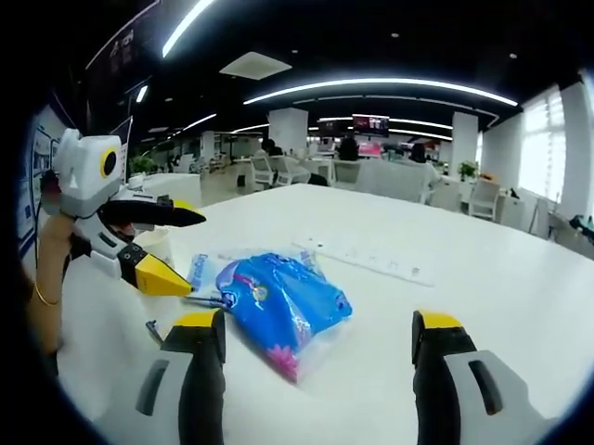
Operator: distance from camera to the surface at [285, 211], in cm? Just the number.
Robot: 61.8
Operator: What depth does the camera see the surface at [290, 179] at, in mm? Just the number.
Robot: 3135
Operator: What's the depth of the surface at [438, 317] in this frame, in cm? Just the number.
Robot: 7.9
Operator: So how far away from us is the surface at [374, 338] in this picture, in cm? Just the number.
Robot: 19.7
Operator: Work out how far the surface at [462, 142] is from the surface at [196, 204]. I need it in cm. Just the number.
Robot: 637.2
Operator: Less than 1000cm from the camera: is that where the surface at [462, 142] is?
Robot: Yes.
